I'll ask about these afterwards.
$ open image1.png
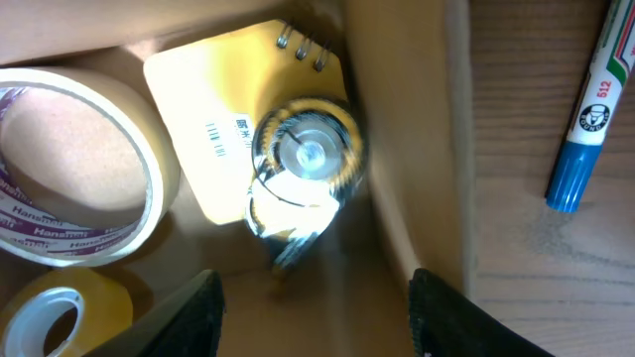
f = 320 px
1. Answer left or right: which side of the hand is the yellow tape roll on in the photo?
left
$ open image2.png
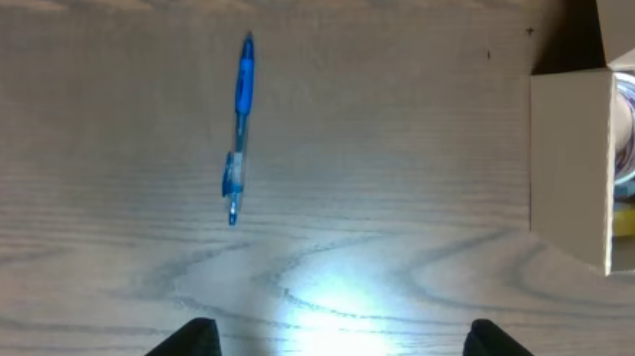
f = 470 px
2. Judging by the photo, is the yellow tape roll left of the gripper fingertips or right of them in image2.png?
right
